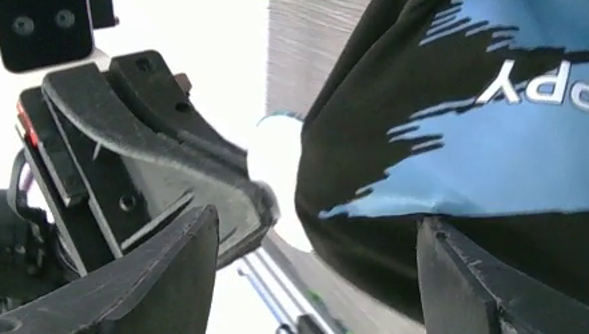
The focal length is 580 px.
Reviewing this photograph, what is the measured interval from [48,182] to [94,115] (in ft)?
0.120

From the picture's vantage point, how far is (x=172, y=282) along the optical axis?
107 mm

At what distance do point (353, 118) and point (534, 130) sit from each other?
46 mm

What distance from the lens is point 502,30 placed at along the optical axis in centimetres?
14.6

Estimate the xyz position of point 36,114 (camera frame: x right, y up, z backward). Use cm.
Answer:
(-10.5, 2.1, -24.0)

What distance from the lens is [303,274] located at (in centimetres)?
60.2

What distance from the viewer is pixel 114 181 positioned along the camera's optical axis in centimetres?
23.7

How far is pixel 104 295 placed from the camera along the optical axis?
0.090 m

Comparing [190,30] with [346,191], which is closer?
[346,191]

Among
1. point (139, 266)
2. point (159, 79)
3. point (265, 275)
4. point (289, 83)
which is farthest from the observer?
point (265, 275)

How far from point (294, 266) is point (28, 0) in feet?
1.395

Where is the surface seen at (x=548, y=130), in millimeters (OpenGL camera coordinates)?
(63, 9, -140)

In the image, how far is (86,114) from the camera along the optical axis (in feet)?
0.752

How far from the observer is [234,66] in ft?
2.220

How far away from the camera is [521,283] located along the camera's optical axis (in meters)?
0.093

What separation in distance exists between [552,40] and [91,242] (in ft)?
0.622

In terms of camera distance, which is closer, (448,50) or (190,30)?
(448,50)

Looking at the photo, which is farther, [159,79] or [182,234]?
[159,79]

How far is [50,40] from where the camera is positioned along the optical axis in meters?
0.267

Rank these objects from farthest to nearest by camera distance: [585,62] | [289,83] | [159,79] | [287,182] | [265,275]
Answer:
1. [265,275]
2. [289,83]
3. [159,79]
4. [287,182]
5. [585,62]

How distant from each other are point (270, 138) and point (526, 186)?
7.3 cm

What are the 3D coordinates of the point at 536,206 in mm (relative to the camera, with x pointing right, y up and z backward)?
(59, -10, -138)

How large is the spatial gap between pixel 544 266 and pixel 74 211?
184 millimetres
